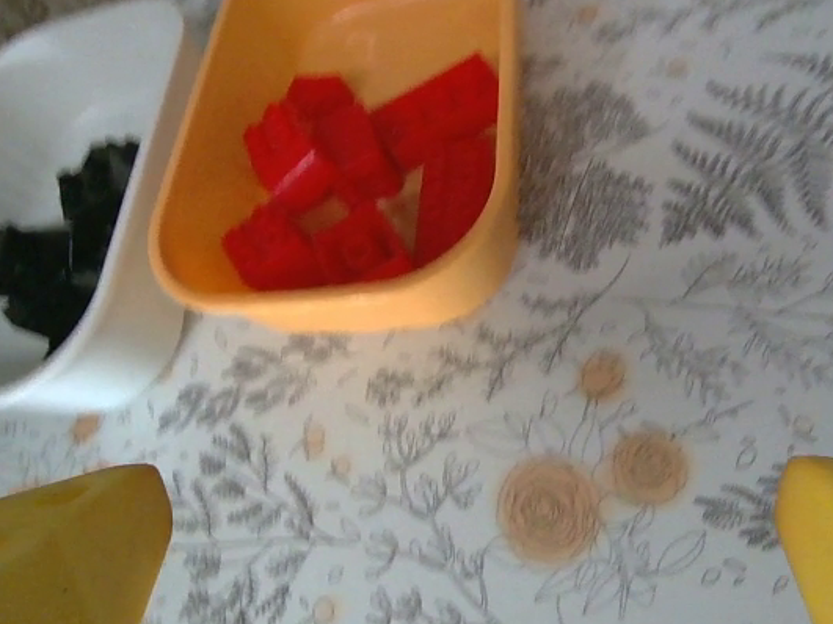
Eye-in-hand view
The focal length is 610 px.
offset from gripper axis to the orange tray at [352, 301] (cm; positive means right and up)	(-4.1, -3.6)
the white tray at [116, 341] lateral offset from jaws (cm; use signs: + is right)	-15.5
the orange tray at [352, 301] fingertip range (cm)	13.8
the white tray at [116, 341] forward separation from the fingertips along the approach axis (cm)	16.1
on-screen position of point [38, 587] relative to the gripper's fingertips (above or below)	below
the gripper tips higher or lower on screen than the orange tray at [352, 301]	lower
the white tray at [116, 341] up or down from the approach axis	down
